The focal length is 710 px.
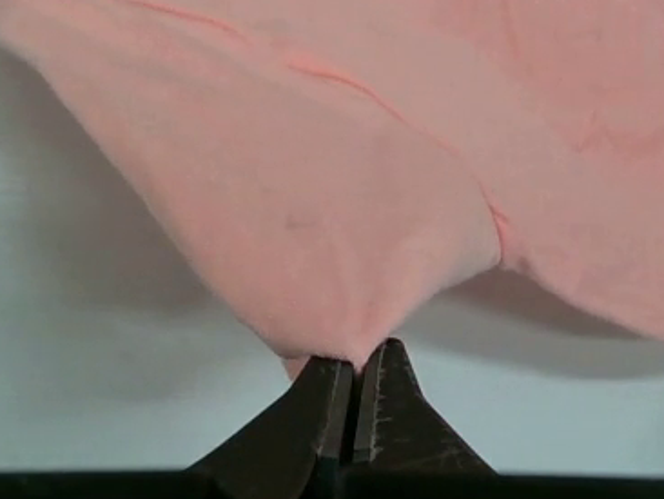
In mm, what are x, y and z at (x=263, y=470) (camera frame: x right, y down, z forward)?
(-8, 25, 80)

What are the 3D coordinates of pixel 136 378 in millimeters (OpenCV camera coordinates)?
(-99, 66, 370)

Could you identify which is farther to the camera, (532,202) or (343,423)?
(532,202)

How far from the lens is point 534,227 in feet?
1.257

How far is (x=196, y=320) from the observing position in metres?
0.383

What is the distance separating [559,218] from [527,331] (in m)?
0.108

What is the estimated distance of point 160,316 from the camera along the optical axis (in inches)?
14.76

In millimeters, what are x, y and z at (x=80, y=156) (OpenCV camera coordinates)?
(-121, -45, 357)

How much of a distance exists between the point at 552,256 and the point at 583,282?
26mm

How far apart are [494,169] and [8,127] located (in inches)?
9.42

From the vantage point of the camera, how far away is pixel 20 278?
1.141 ft

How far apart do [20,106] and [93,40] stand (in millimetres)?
103

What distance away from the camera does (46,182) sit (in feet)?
1.154

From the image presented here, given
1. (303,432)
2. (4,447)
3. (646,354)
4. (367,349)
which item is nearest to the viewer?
(303,432)

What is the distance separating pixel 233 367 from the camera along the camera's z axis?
391 mm

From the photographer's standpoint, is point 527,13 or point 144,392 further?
point 527,13

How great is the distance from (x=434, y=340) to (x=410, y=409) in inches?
13.80

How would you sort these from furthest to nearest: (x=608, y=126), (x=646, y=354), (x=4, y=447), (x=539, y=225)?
(x=646, y=354), (x=608, y=126), (x=539, y=225), (x=4, y=447)

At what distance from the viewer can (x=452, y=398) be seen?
452 mm

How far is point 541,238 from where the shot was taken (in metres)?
0.385

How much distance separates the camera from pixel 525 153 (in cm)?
39.3

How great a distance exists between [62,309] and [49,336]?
14 millimetres

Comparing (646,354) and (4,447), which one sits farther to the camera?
(646,354)
